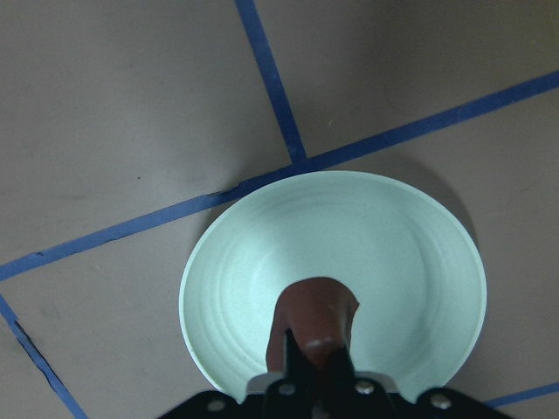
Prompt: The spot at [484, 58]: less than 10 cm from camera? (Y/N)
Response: N

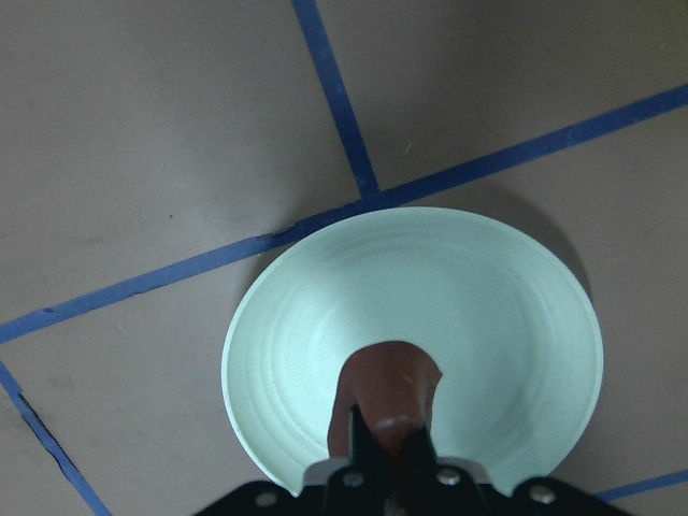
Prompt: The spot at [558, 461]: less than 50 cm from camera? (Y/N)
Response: Y

